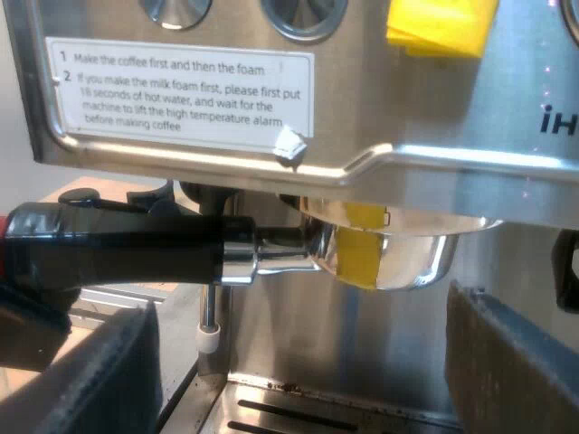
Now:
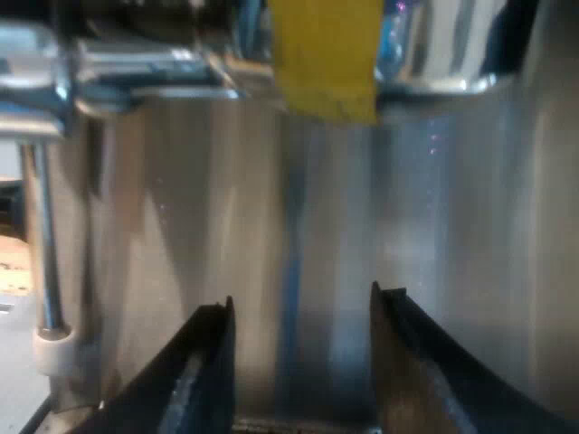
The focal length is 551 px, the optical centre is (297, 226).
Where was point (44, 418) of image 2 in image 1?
[194, 376]
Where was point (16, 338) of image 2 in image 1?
[170, 325]
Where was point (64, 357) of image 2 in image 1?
[212, 343]
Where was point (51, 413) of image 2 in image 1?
[197, 375]
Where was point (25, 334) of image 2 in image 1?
[176, 322]
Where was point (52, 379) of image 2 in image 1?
[203, 357]
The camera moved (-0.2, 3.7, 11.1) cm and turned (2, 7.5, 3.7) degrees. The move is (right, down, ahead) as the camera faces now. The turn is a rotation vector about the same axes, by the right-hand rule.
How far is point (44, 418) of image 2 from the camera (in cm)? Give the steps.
In image 1: (194, 376)
Lens distortion: small
Corrected for the turn = (194, 376) rotated by (-2, -7.5, -3.7) degrees = (127, 411)
Parallax in x = 127 - 44 = 83 px
Pixels from centre = 127 - 297 = -170 px
Depth = (focal length * move right - pixels from centre * move ahead) / parallax = (551 * (-0.2) - (-170) * 11.1) / 83 = (-110.2 - (-1887)) / 83 = 1776.8 / 83 = 21.4 cm
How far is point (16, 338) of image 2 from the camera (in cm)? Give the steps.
In image 1: (170, 325)
Lens distortion: small
Corrected for the turn = (170, 325) rotated by (-2, -7.5, -3.7) degrees = (98, 360)
Parallax in x = 98 - 16 = 82 px
Pixels from centre = 98 - 297 = -199 px
Depth = (focal length * move right - pixels from centre * move ahead) / parallax = (551 * (-0.2) - (-199) * 11.1) / 82 = (-110.2 - (-2208.9)) / 82 = 2098.7 / 82 = 25.6 cm
